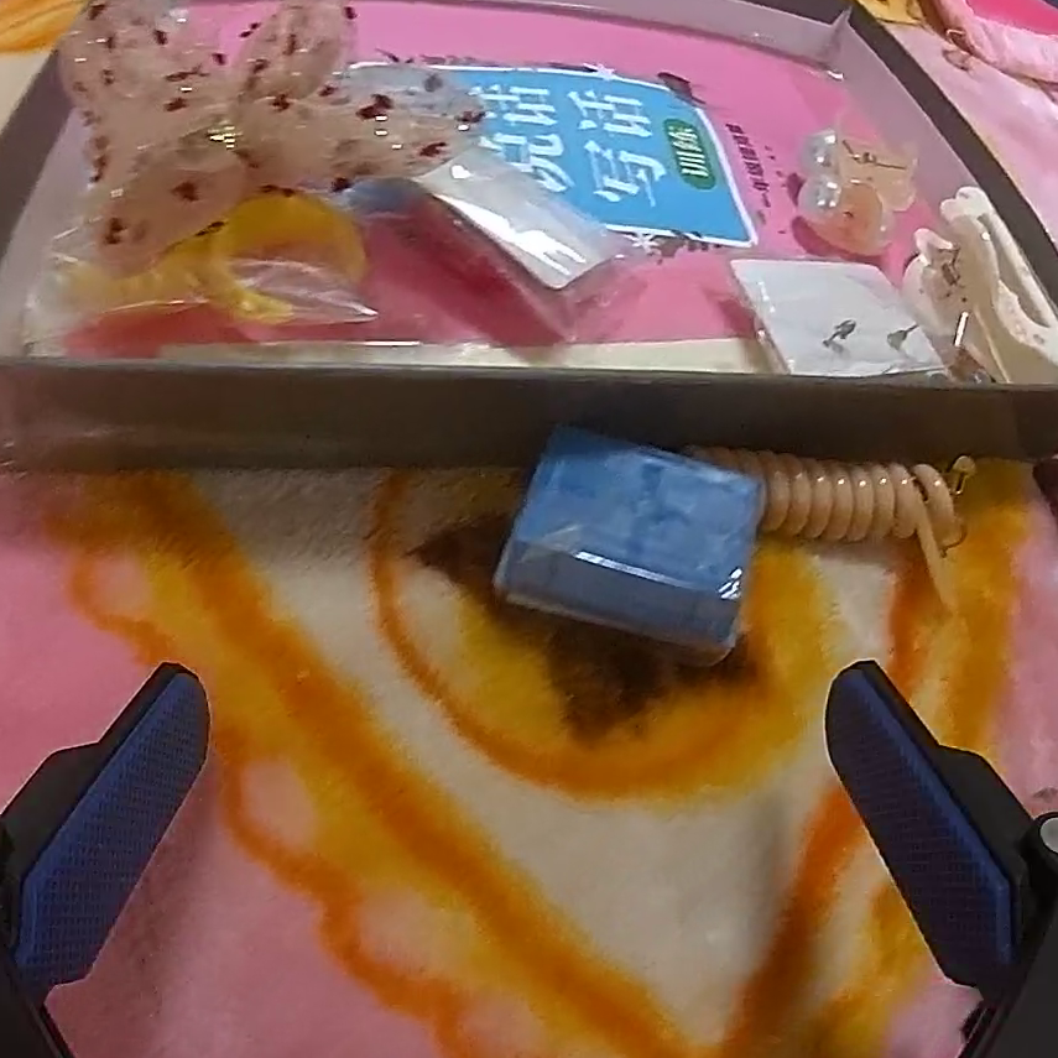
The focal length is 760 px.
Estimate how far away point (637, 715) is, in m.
0.135
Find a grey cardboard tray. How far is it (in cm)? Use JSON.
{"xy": [235, 406], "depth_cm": 12.7}
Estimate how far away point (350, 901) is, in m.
0.109
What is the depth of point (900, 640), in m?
0.151
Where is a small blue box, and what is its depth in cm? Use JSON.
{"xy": [634, 540], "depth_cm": 12.6}
